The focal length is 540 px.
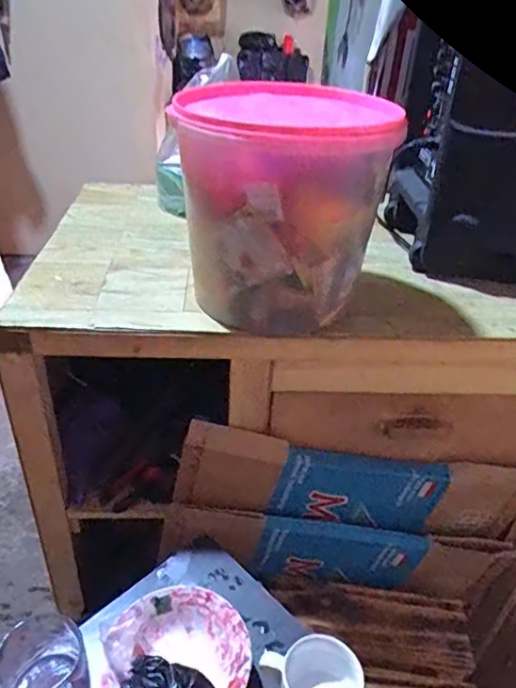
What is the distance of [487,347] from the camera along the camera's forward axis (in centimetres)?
68.4

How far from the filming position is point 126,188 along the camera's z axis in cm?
110.2

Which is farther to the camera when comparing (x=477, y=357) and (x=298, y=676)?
(x=477, y=357)

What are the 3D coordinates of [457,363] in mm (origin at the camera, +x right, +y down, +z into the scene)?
(252, 24, 680)

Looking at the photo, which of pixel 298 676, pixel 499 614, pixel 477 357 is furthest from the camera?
pixel 499 614

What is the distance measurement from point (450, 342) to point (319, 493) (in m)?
0.28

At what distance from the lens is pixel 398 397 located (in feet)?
2.38

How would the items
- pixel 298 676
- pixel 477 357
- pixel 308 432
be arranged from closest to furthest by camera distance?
1. pixel 298 676
2. pixel 477 357
3. pixel 308 432

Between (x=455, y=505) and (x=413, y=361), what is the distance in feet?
0.87

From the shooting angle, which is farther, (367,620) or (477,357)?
(367,620)

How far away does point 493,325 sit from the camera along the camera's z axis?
2.298ft

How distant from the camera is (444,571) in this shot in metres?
0.83

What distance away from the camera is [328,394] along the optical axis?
72.2cm

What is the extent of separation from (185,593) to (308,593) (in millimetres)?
253

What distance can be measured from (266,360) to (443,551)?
16.67 inches

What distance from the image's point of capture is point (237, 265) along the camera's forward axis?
619mm

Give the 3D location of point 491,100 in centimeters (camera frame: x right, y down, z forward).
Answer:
(31.4, -32.7, 72.3)

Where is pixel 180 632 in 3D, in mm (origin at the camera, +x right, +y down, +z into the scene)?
(-91, 339, 632)

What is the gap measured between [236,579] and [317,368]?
0.30 meters

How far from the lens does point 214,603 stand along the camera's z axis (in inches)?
24.64

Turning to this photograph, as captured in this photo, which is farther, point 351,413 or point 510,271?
point 510,271

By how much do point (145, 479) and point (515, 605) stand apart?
2.102 ft

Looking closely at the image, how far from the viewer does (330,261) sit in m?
0.62
